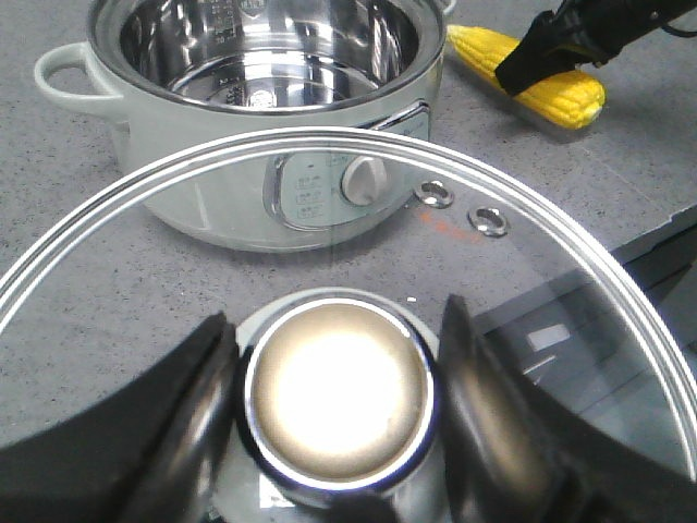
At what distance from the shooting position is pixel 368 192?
0.34 meters

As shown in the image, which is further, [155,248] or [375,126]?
[155,248]

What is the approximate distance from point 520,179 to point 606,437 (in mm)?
419

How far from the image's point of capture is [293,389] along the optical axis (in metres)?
0.11

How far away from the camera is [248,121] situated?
29.5 cm

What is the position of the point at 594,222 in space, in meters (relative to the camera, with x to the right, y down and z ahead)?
(0.201, -0.012, 0.441)

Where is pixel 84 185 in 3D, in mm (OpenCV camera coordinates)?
(-216, -42, 438)

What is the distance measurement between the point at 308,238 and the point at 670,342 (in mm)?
237

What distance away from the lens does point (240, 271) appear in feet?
1.27

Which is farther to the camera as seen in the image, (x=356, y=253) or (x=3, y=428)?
(x=356, y=253)

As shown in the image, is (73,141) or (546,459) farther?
(73,141)

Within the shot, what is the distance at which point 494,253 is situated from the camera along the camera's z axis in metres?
0.42

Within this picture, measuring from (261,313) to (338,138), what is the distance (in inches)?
4.15

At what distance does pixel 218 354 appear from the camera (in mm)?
103

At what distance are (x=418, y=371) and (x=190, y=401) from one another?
0.146ft

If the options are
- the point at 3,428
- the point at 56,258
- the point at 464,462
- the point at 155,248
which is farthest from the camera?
the point at 155,248

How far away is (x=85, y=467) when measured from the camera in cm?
6.5

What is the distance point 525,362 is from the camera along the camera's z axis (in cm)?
36.9

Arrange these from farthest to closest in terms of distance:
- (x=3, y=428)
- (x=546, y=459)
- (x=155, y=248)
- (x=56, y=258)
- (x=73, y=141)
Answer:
(x=73, y=141) > (x=155, y=248) > (x=3, y=428) > (x=56, y=258) > (x=546, y=459)

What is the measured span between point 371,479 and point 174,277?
1.023 ft

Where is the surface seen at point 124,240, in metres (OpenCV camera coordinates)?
(-0.168, 0.002, 0.401)

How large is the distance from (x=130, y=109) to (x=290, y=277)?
151 millimetres

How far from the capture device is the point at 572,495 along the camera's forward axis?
0.07m
